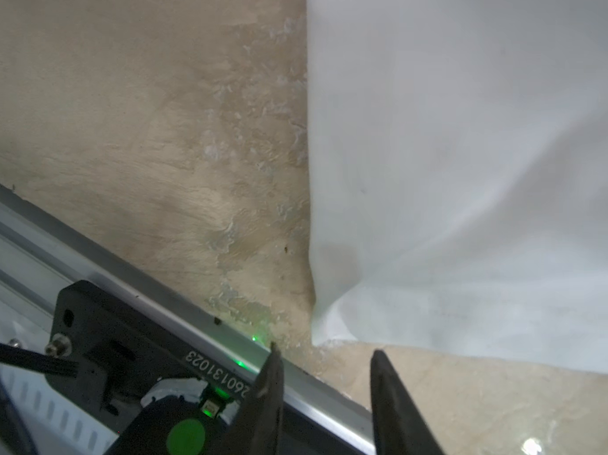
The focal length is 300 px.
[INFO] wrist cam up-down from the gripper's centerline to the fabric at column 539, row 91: 7 centimeters up
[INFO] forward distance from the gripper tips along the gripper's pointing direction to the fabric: 4 centimeters
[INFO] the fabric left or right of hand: Right
